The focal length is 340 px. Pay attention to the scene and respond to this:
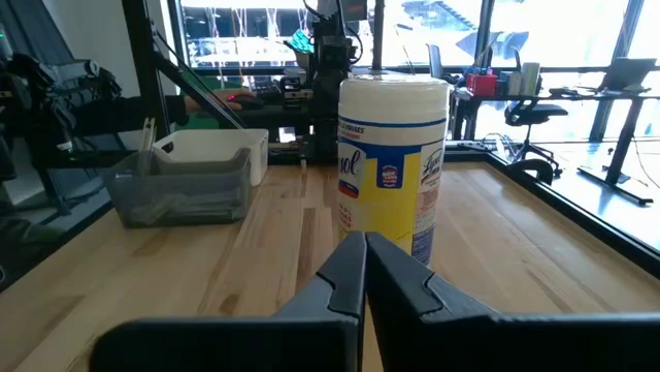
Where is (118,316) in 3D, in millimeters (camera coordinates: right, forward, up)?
(-211, 319, -124)

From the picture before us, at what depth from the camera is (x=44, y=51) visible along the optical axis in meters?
2.29

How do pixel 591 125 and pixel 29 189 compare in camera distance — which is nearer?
pixel 29 189

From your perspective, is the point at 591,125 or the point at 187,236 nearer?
the point at 187,236

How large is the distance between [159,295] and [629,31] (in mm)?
4422

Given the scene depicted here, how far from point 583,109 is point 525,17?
1.15 meters

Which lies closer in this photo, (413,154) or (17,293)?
(413,154)

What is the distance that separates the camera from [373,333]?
0.30 m

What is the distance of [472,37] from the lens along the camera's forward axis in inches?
127.74

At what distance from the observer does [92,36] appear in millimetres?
2835

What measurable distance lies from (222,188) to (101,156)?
470 millimetres

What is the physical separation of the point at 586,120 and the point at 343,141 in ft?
13.66

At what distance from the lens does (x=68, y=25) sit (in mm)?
2736

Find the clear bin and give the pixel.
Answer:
[175,200]

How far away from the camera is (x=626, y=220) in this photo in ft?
7.48

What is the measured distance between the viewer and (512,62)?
3320 mm

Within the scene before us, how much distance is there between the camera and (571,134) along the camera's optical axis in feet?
11.60

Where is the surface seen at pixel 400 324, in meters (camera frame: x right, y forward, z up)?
(0.013, 0.068, -0.028)
